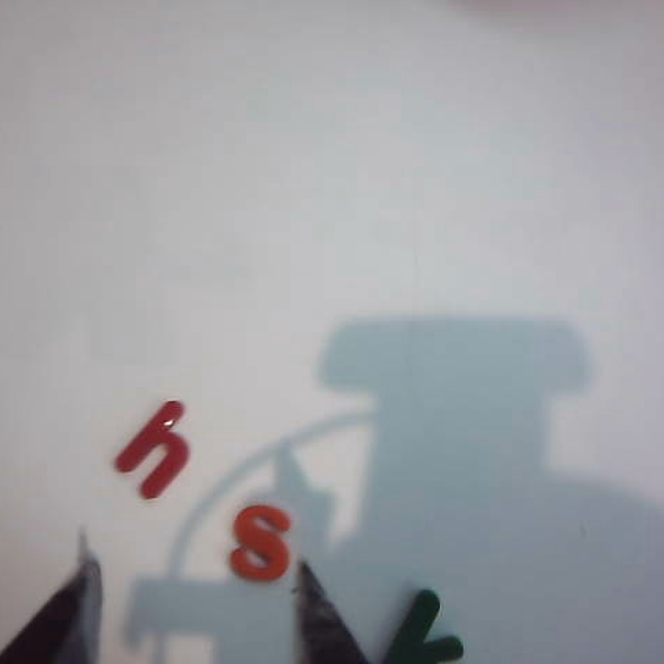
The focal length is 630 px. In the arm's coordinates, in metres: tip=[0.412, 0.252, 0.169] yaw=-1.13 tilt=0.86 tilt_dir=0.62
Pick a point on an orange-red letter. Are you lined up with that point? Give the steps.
Orange-red letter: pixel (260, 524)
Spot straight below the gripper: (305, 547)
Gap right in the picture ≈ -0.015 m
Gap up in the picture ≈ 0.007 m
Picture right, in the arm's axes = (cos(yaw), sin(yaw)) = (cos(-1.13), sin(-1.13)) = (0.427, -0.904)
Picture up, in the arm's axes = (-sin(yaw), cos(yaw)) = (0.904, 0.427)
Move = gap right × picture right + gap up × picture up = -0.015 × (0.427, -0.904) + 0.007 × (0.904, 0.427) = (0.000, 0.017) m
New position = tip + move = (0.412, 0.252) + (0.000, 0.017) = (0.412, 0.269) m
Length of the move = √(0.000² + 0.017²) = 0.017 m
Lined up (within 0.02 m)? 0.017 < 0.02, so yes
